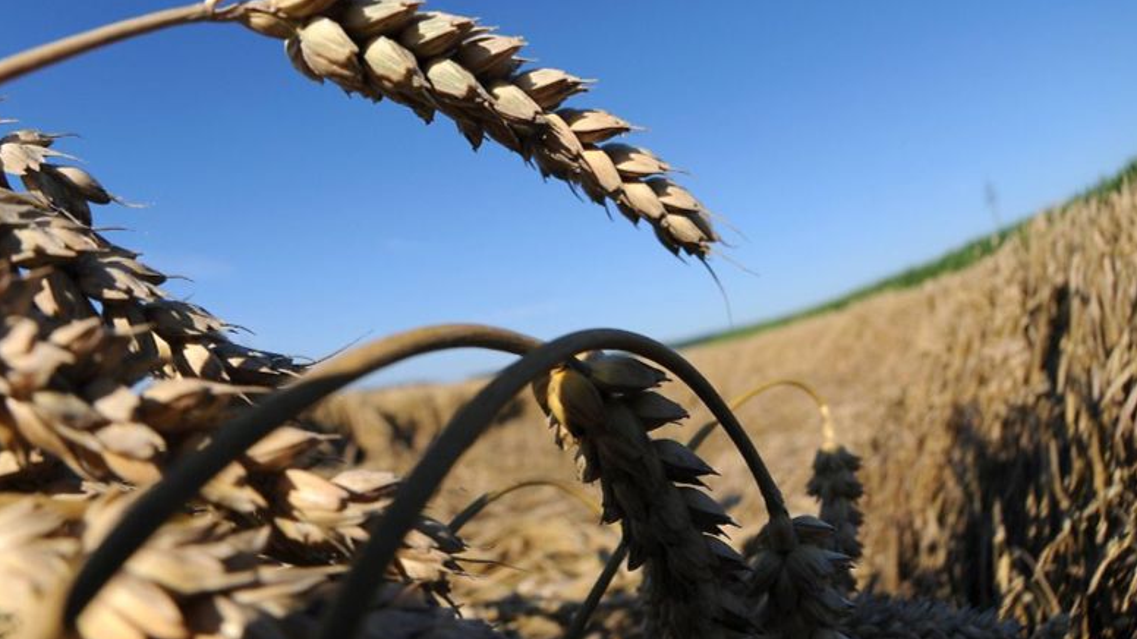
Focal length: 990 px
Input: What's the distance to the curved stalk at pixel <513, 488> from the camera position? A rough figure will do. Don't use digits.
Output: Three hundred fifty-nine millimetres.
